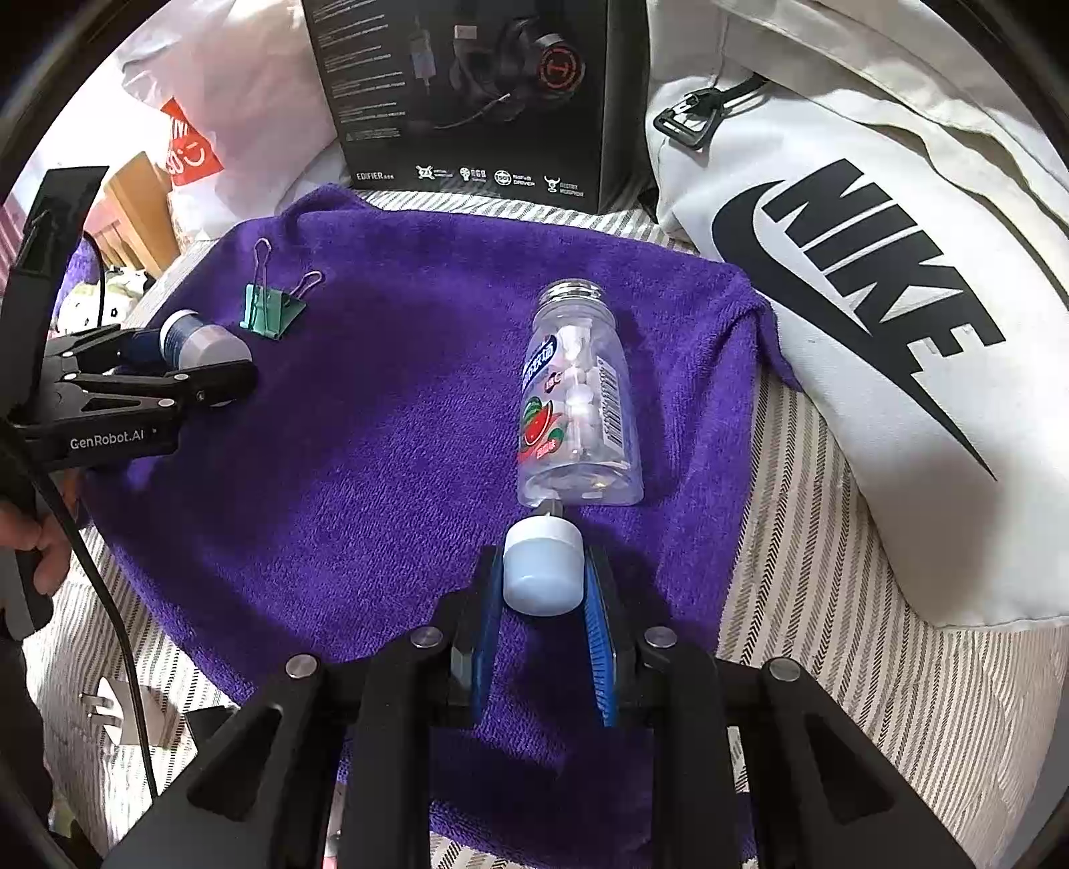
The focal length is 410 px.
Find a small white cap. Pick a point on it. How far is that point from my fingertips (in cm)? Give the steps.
Where the fingertips would meet: pixel (547, 567), depth ≈ 12.9 cm
Small white cap: pixel (540, 567), depth ≈ 10.4 cm
Ahead = object depth − fingertip depth = 10.4 − 12.9 = -2.5 cm
Right of the fingertips ≈ -0.2 cm
Down from the fingertips ≈ -0.7 cm
Straight-line distance = √(ahead² + right² + down²) = √((-2.5)² + (-0.2)² + (-0.7)²) = 2.6 cm
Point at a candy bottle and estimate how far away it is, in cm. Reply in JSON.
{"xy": [577, 402], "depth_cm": 11.2}
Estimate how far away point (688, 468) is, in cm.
12.4
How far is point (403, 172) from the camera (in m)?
0.24
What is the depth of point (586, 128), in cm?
17.6
